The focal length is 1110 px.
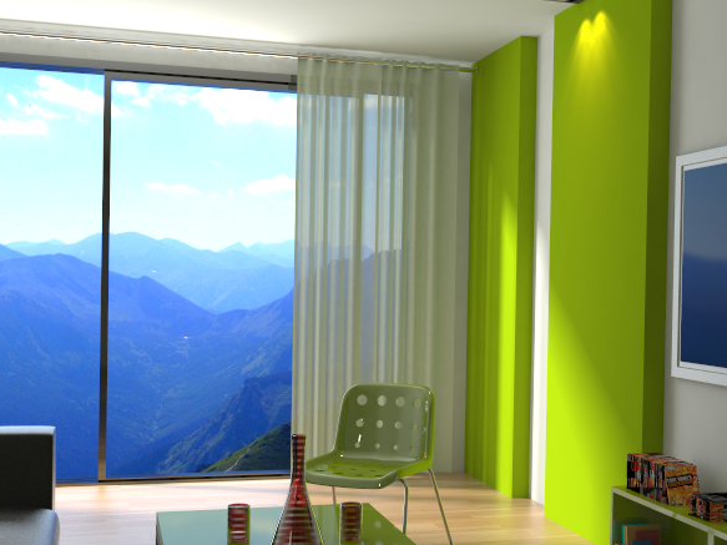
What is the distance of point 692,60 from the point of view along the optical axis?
4.53 m

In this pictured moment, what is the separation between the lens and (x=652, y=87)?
470 cm

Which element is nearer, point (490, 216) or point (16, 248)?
point (490, 216)

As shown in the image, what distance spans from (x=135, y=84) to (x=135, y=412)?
3.69m

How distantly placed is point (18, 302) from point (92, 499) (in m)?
6.69

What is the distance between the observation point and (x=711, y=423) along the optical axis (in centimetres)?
431

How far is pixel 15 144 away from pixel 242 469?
438cm

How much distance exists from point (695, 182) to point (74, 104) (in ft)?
31.0

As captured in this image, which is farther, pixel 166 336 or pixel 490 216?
pixel 166 336

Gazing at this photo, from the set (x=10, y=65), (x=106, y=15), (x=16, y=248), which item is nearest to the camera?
(x=106, y=15)

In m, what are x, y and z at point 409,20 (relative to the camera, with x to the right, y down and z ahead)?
(0.25, -1.36, 6.01)

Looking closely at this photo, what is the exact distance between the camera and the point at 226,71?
678 centimetres

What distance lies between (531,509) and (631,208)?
1930 mm

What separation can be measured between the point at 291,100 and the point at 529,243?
7.17 meters

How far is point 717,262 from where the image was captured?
4.24 m

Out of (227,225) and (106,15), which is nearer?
(106,15)

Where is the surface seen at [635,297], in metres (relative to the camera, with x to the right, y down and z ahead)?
(1.19, 0.11, 4.78)

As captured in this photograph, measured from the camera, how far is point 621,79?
16.3 ft

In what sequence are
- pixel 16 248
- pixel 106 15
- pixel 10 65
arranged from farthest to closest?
pixel 16 248 > pixel 10 65 > pixel 106 15

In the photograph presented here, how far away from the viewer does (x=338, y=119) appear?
680 cm

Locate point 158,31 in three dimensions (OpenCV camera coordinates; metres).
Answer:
(-1.17, -1.38, 6.54)

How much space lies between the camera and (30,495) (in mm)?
4301

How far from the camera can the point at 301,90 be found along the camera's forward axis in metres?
6.80
